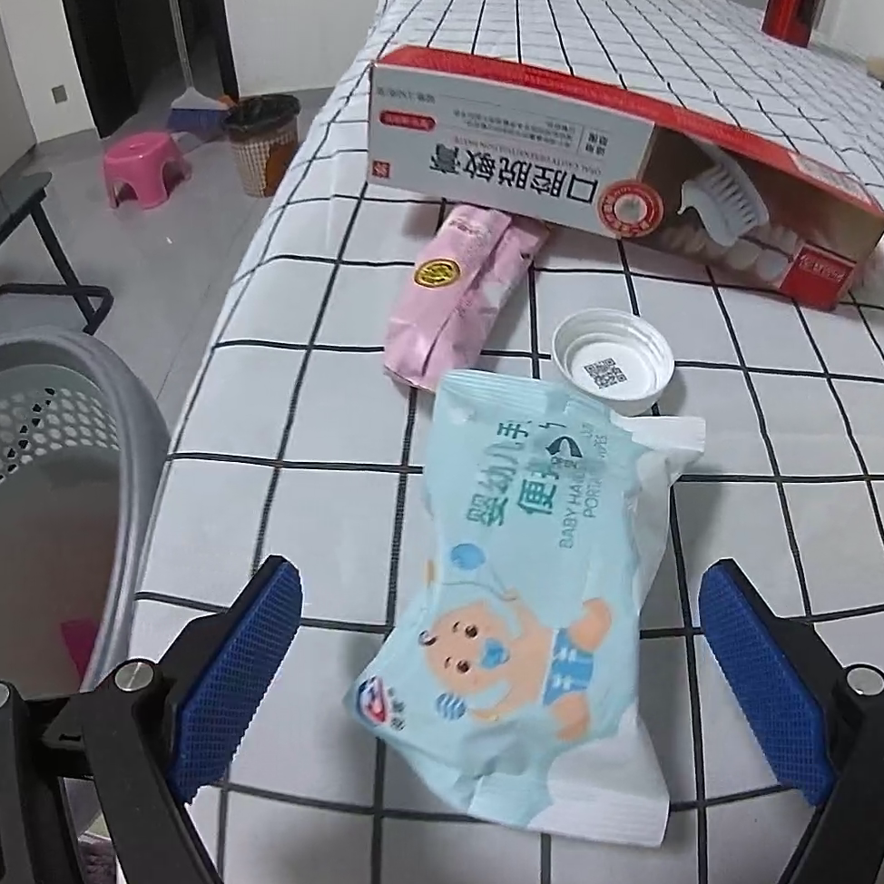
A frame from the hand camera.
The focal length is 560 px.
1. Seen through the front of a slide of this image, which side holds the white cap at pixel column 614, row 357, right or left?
right
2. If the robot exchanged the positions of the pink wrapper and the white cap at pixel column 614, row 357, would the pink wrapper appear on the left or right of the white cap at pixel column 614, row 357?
right
